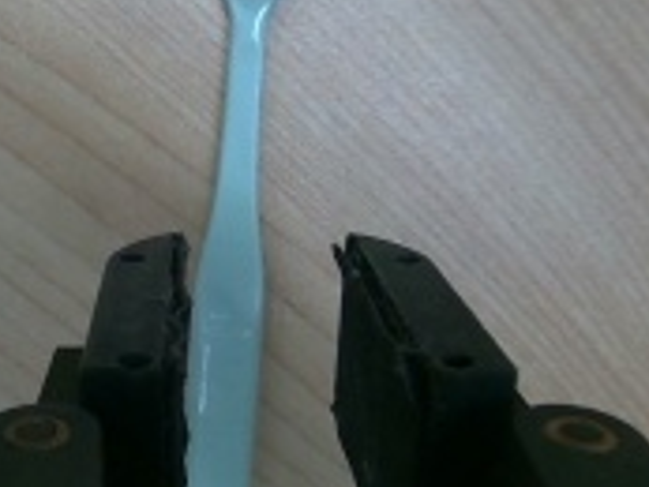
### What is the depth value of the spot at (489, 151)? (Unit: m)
Somewhere near 0.155 m.

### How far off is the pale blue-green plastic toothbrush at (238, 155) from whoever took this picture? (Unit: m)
0.143 m.

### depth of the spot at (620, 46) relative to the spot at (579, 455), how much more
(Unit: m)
Just about 0.085 m.

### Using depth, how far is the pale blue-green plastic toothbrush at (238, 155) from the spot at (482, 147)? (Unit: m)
0.045 m

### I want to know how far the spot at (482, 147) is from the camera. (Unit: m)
I'd say 0.154 m.

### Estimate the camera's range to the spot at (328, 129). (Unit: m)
0.147 m or so.

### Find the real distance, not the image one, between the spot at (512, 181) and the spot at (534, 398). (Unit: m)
0.044 m or so.

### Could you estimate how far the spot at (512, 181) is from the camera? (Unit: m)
Close to 0.157 m.

